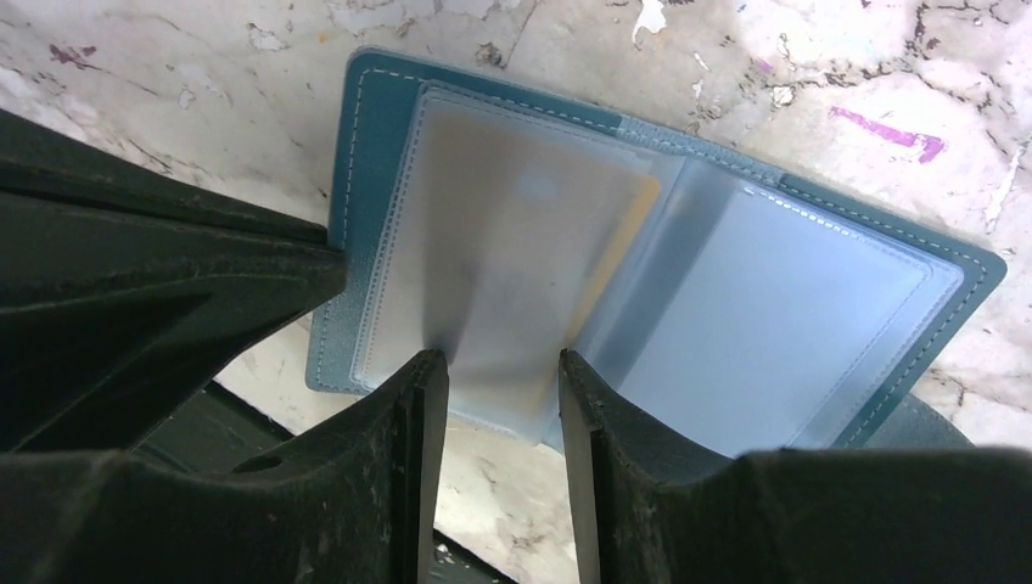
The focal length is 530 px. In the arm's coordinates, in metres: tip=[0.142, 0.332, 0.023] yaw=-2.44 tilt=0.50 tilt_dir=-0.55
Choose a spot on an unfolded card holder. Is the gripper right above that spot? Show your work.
Unfolded card holder: at (366, 158)
Going straight down, the gripper lands at: (503, 353)
Gap right in the image ≈ -0.025 m
Gap up in the image ≈ 0.059 m
Image right, in the arm's axes = (cos(yaw), sin(yaw)) = (cos(-2.44), sin(-2.44)) = (-0.764, -0.645)
Image up, in the arm's axes = (-sin(yaw), cos(yaw)) = (0.645, -0.764)
Move = gap right × image right + gap up × image up = -0.025 × (-0.764, -0.645) + 0.059 × (0.645, -0.764) = (0.057, -0.029) m
Target = tip + move = (0.142, 0.332) + (0.057, -0.029) = (0.199, 0.303) m
Distance to move = √(0.057² + (-0.029)²) = 0.064 m
Lined up (within 0.02 m)? 0.064 ≥ 0.02, so no
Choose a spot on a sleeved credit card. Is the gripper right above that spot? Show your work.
Sleeved credit card: at (525, 230)
Going straight down, the gripper lands at: (503, 353)
Gap right in the image ≈ 0.007 m
Gap up in the image ≈ 0.039 m
Image right, in the arm's axes = (cos(yaw), sin(yaw)) = (cos(-2.44), sin(-2.44)) = (-0.764, -0.645)
Image up, in the arm's axes = (-sin(yaw), cos(yaw)) = (0.645, -0.764)
Move = gap right × image right + gap up × image up = 0.007 × (-0.764, -0.645) + 0.039 × (0.645, -0.764) = (0.020, -0.034) m
Target = tip + move = (0.142, 0.332) + (0.020, -0.034) = (0.162, 0.298) m
Distance to move = √(0.020² + (-0.034)²) = 0.039 m
Lined up (within 0.02 m)? 0.039 ≥ 0.02, so no
